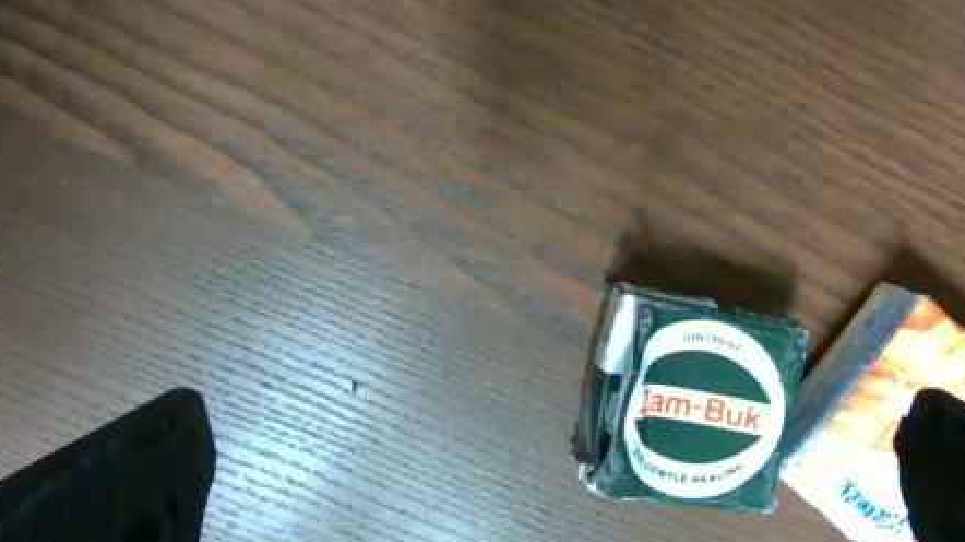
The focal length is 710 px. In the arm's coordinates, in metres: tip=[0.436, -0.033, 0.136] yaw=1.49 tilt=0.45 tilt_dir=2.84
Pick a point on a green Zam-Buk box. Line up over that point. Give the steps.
Green Zam-Buk box: pixel (697, 363)
Where the gripper would land: (499, 274)
Gap right in the picture ≈ 0.059 m
Gap up in the picture ≈ -0.022 m
Picture right, in the arm's axes = (cos(yaw), sin(yaw)) = (cos(1.49), sin(1.49)) = (0.081, 0.997)
Picture up, in the arm's axes = (-sin(yaw), cos(yaw)) = (-0.997, 0.081)
Move = gap right · picture right + gap up · picture up = 0.059 · (0.081, 0.997) + (-0.022) · (-0.997, 0.081) = (0.027, 0.057) m
Target = tip + move = (0.436, -0.033) + (0.027, 0.057) = (0.463, 0.024) m
Distance to move = √(0.027² + 0.057²) = 0.063 m
Already lined up (within 0.02 m)? 0.063 ≥ 0.02, so no
